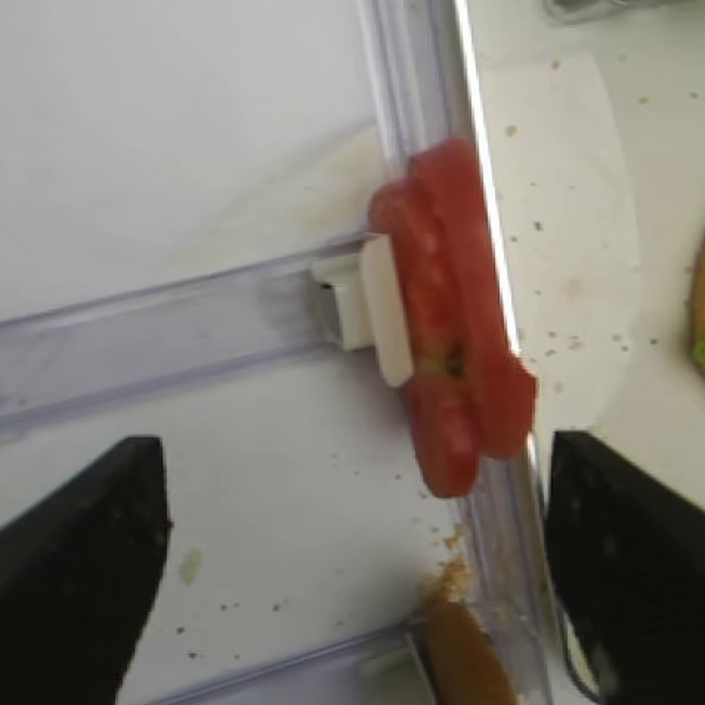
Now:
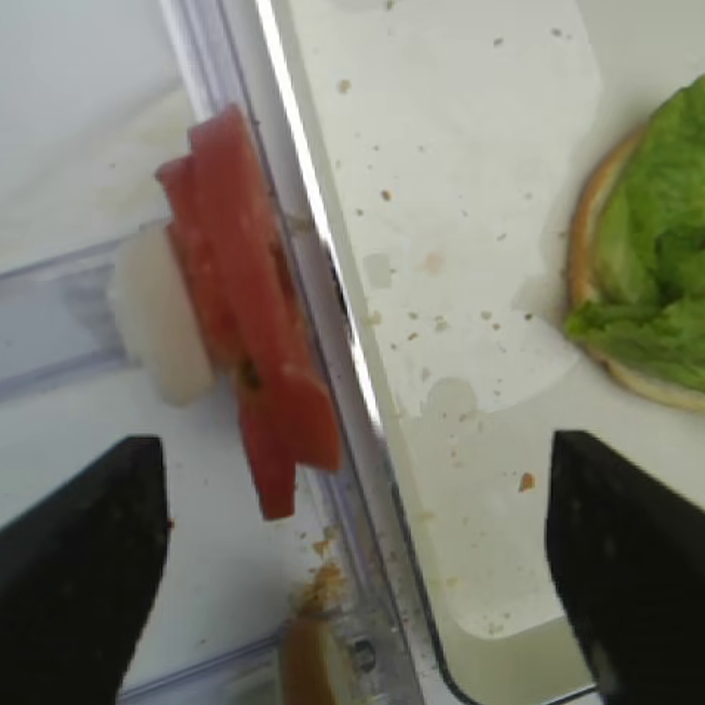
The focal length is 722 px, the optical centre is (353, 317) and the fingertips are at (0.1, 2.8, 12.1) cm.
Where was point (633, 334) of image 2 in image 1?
out of view
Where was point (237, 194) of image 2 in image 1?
[475, 207]
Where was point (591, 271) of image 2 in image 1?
out of view
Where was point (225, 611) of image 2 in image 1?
[361, 595]
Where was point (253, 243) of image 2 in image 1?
[484, 248]
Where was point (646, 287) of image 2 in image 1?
out of view
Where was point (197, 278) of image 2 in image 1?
[421, 279]
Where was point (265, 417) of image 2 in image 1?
[463, 402]
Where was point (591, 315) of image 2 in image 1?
out of view
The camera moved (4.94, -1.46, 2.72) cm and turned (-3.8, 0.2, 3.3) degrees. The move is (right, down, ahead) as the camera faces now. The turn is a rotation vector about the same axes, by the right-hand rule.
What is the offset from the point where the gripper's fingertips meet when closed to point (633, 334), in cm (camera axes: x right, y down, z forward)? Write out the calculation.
Match in image 1: out of view, so can't triangulate
Estimated depth ≈ 20.2 cm
Right of the camera = (x - centre x) · depth / focal length = (633 - 353) · 20.2 / 722 = 7.8 cm
Down from the camera = (y - centre y) · depth / focal length = (334 - 317) · 20.2 / 722 = 0.5 cm
From the fingertips = (right, down, depth) - fingertips = (7.8, 0.5, 20.2) - (0.1, 2.8, 12.1) = (7.7, -2.3, 8.1) cm
Between the fingers? no
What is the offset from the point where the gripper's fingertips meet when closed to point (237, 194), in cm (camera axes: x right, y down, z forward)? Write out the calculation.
Match in image 1: (475, 207)
Lens distortion: small
Corrected for the turn = (475, 207) rotated by (3.8, -0.2, -3.3) degrees = (466, 151)
Shift in x = 466 - 237 = 229 px
Pixels from centre = 466 - 353 = 113 px
Depth = (focal length · move right - pixels from centre · move ahead) / shift = (722 · 4.94 - 113 · 2.72) / 229 = (3566.68 - 307.36) / 229 = 3259.32 / 229 = 14.2 cm
Right of the camera = (x - centre x) · depth / focal length = (237 - 353) · 14.2 / 722 = -2.3 cm
Down from the camera = (y - centre y) · depth / focal length = (194 - 317) · 14.2 / 722 = -2.4 cm
From the fingertips = (right, down, depth) - fingertips = (-2.3, -2.4, 14.2) - (0.1, 2.8, 12.1) = (-2.4, -5.2, 2.1) cm
Between the fingers? no
